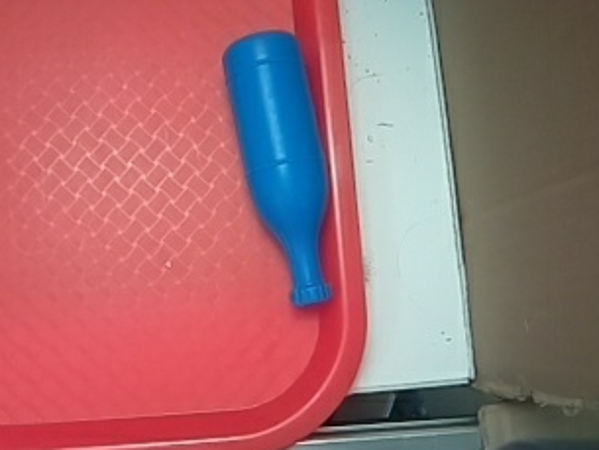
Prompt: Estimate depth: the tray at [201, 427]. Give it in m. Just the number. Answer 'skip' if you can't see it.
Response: 0.272

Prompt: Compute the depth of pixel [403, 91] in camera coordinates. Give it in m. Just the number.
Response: 0.312

